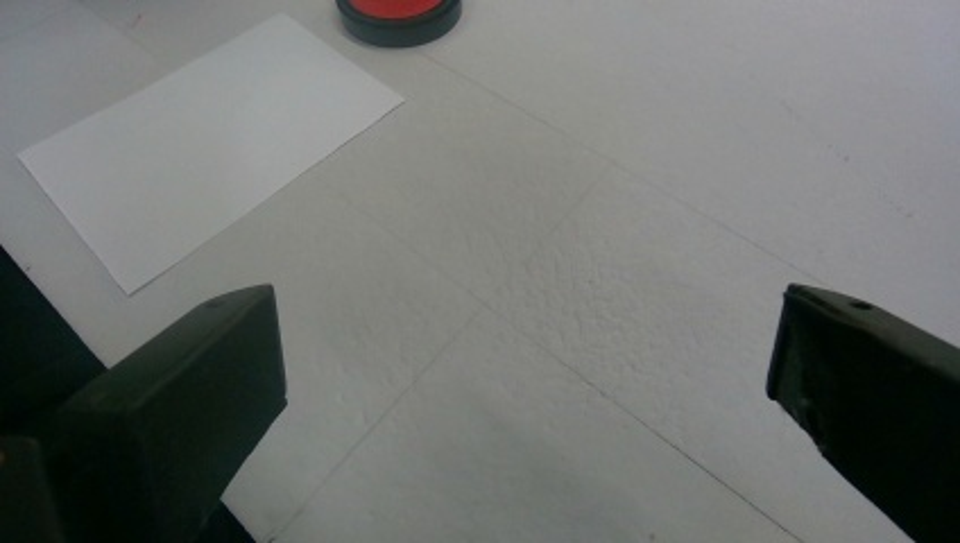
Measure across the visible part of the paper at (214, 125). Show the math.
Actual span ≈ 14.6 cm
Endpoints: (74, 225), (327, 46)
Apparent span = √((327 - 74)² + (225 - 46)²) = 310 px
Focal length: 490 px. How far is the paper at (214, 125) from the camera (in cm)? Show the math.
Depth = focal length · actual span / apparent span = 490 · 14.6 / 310 = 23.1 cm
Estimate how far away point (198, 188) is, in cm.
21.7
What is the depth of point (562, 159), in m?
0.225
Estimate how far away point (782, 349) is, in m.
0.084
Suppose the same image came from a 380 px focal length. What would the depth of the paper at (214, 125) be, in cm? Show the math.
Depth = focal length · actual span / apparent span = 380 · 14.6 / 310 = 17.9 cm
